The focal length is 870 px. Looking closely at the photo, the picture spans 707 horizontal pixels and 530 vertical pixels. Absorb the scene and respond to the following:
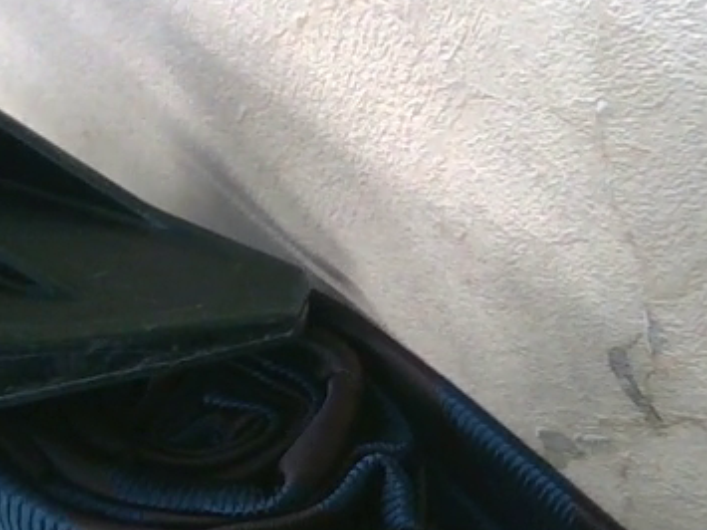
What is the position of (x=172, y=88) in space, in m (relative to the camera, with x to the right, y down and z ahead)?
(-0.033, -0.033, 0.165)

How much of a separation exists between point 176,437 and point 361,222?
0.146 feet

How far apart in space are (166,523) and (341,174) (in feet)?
0.19

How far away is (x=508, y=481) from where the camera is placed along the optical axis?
13.1cm

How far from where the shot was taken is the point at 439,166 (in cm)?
12.2

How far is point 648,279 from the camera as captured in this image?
0.10 m

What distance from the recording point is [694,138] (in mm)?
93

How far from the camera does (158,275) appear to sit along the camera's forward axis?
132mm

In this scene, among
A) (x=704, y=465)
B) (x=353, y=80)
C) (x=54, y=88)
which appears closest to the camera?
(x=704, y=465)

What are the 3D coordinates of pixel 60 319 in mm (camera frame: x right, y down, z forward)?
(-39, 8, 119)

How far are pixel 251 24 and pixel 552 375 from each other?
73mm

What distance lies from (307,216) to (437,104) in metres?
0.04

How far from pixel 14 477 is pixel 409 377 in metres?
0.06

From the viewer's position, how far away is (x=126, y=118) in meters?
0.18

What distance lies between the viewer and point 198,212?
17.6 centimetres

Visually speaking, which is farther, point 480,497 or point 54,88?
point 54,88

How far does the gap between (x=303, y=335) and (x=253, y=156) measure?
34 millimetres

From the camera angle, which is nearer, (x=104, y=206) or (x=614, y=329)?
(x=614, y=329)

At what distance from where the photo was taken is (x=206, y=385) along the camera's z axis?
0.14 meters

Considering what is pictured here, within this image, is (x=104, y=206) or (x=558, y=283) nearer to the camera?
(x=558, y=283)

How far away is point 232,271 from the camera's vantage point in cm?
13.6

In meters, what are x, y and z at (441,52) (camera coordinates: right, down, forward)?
(0.012, -0.028, 0.115)

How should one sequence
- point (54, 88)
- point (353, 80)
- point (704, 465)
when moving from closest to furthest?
point (704, 465)
point (353, 80)
point (54, 88)
